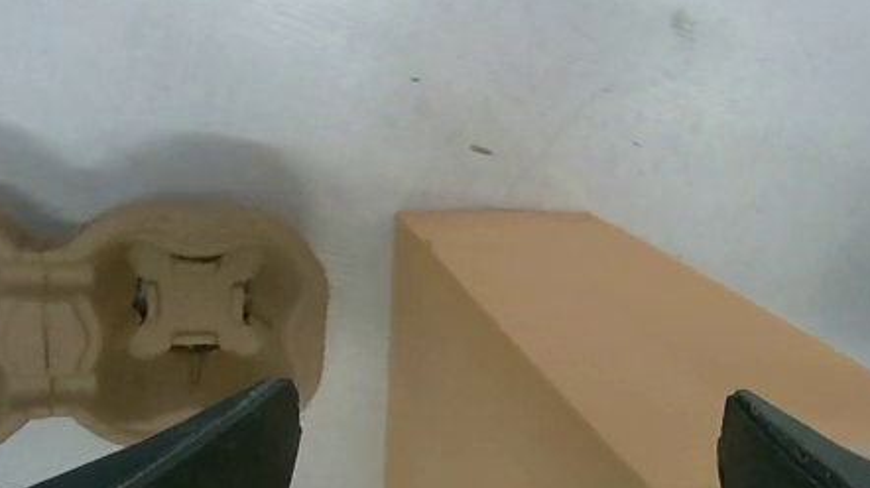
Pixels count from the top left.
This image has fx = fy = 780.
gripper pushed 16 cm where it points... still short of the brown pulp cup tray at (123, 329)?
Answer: No.
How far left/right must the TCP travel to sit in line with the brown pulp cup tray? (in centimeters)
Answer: 17.5 cm left.
